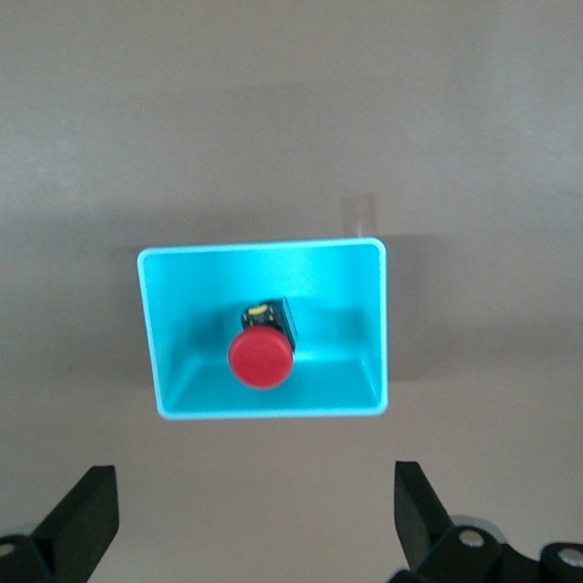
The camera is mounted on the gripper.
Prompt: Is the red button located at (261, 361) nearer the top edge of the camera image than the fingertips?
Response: yes

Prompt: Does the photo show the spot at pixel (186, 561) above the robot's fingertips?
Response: no

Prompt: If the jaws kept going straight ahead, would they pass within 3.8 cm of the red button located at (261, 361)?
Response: yes

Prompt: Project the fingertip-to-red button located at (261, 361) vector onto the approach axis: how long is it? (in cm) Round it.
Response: about 11 cm

